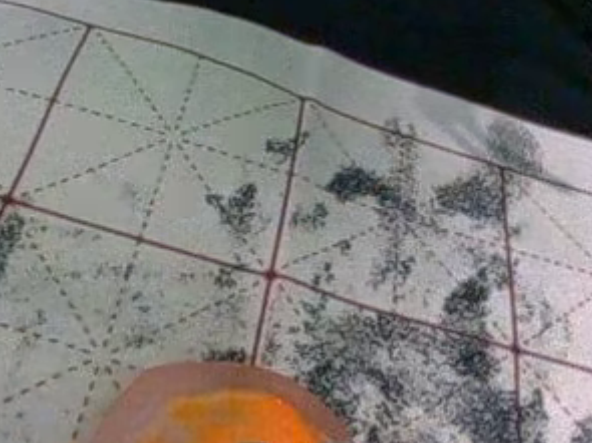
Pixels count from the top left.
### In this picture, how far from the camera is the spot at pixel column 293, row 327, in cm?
The depth is 28.1 cm.

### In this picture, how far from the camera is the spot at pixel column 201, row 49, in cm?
The depth is 35.5 cm.

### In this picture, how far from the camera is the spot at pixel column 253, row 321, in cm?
The depth is 27.7 cm.

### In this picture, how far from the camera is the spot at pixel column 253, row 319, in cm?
The depth is 27.8 cm.

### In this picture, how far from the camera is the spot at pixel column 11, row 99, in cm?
The depth is 30.4 cm.

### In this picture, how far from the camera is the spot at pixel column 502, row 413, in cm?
The depth is 28.5 cm.

